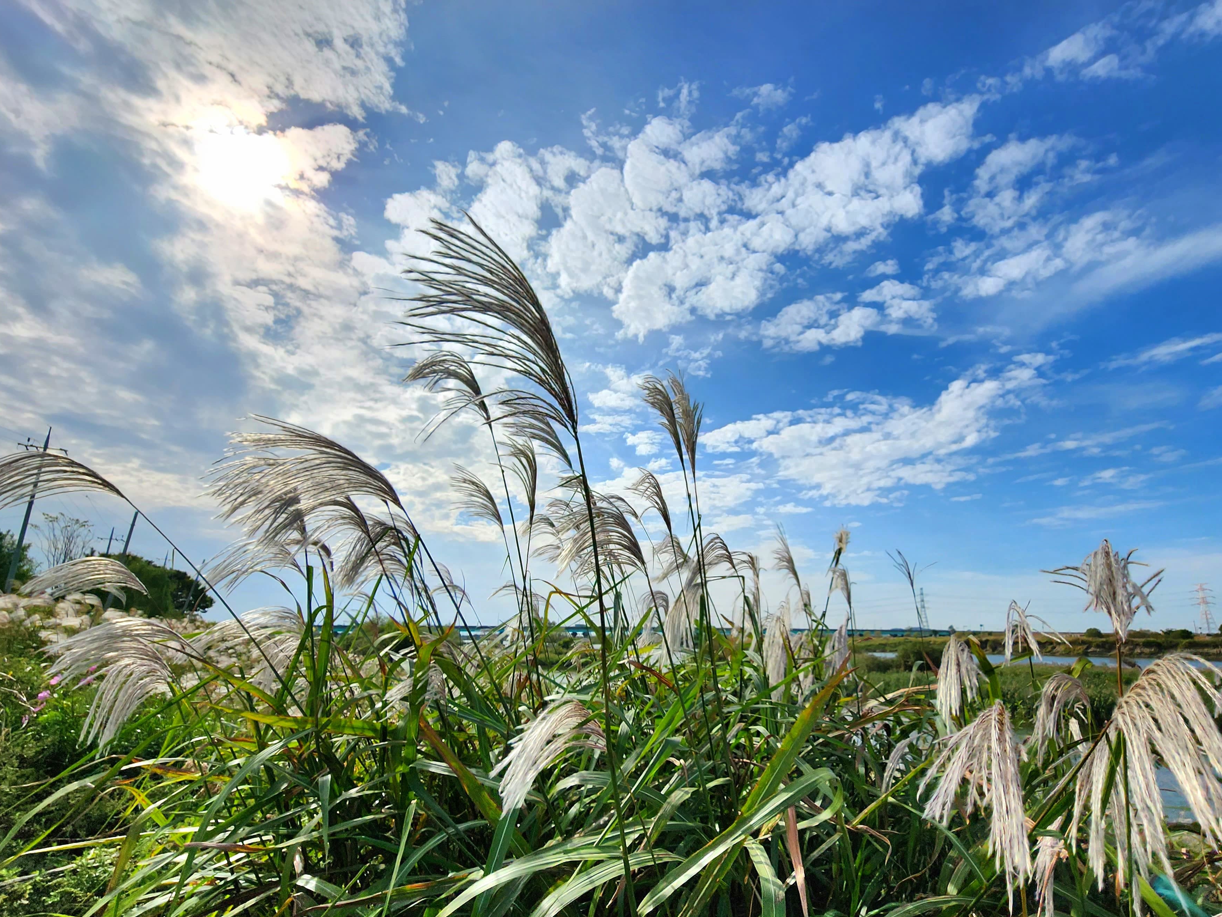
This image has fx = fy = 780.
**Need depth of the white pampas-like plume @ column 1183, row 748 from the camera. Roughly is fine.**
approx. 93 centimetres

